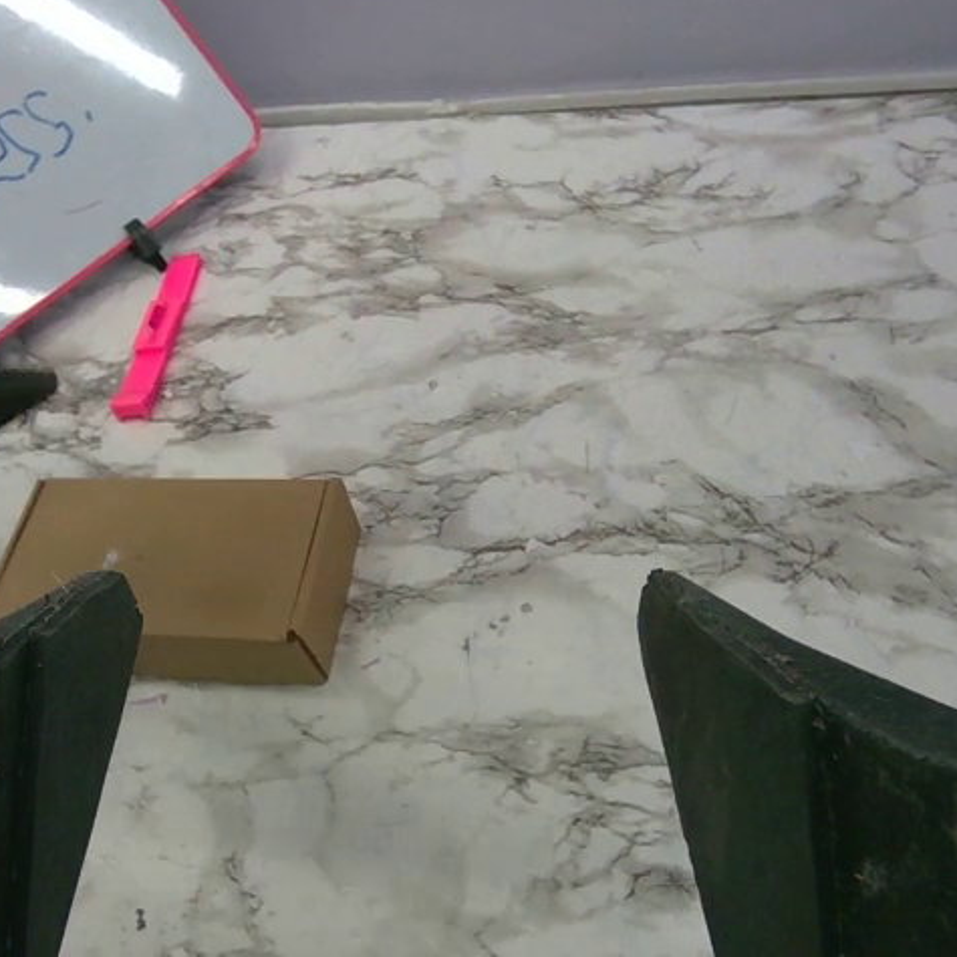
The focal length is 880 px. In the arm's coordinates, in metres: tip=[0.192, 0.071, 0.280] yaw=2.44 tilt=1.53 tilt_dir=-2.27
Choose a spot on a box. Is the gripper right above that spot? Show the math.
Box: at (234, 549)
Going straight down, the gripper lands at: (549, 916)
Offset right in the image ~ -0.135 m
Offset up in the image ~ 0.165 m
Image right, in the arm's axes = (cos(yaw), sin(yaw)) = (cos(2.44), sin(2.44)) = (-0.764, 0.645)
Image up, in the arm's axes = (-sin(yaw), cos(yaw)) = (-0.645, -0.764)
Move = offset right * image right + offset up * image up = -0.135 * (-0.764, 0.645) + 0.165 * (-0.645, -0.764) = (-0.003, -0.213) m
New position = tip + move = (0.192, 0.071) + (-0.003, -0.213) = (0.189, -0.142) m
Length of the move = sqrt((-0.003)**2 + (-0.213)**2) = 0.213 m
Lined up (within 0.02 m)? 0.213 >= 0.02, so no
